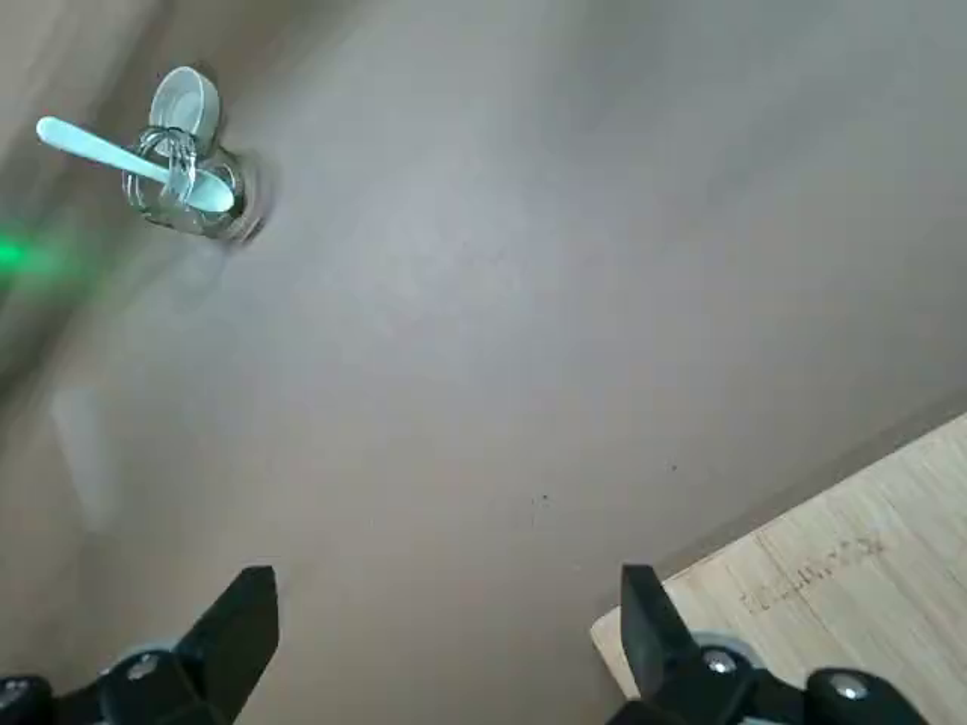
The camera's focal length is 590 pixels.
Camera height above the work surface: 33 cm.
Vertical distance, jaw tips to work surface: 20 cm.
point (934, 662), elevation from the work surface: 2 cm.
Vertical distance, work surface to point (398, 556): 0 cm.
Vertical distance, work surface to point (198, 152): 4 cm.
